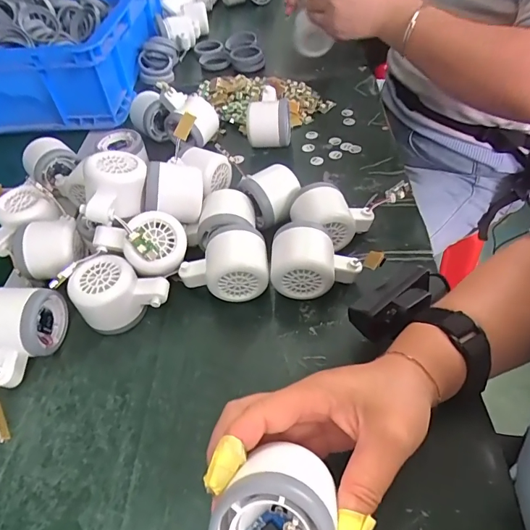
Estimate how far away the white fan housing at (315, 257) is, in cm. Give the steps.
Edges: (270, 264), (362, 264)
Real size ≈ 8.7 cm
Size in pixels = 362 - 270 = 92 px
Focal length ≈ 410 px
Distance from the camera = focal length * real size / size in pixels = 410 * 8.7 / 92 = 38.8 cm
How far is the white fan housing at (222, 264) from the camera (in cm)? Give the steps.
Edges: (178, 271), (269, 271)
Real size ≈ 8.8 cm
Size in pixels = 269 - 178 = 91 px
Distance from the camera = focal length * real size / size in pixels = 410 * 8.8 / 91 = 39.6 cm
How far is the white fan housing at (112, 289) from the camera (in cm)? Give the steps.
Edges: (95, 330), (163, 277)
Real size ≈ 8.1 cm
Size in pixels = sqrt((163 - 95)^2 + (330 - 277)^2) = 86 px
Distance from the camera = focal length * real size / size in pixels = 410 * 8.1 / 86 = 38.6 cm
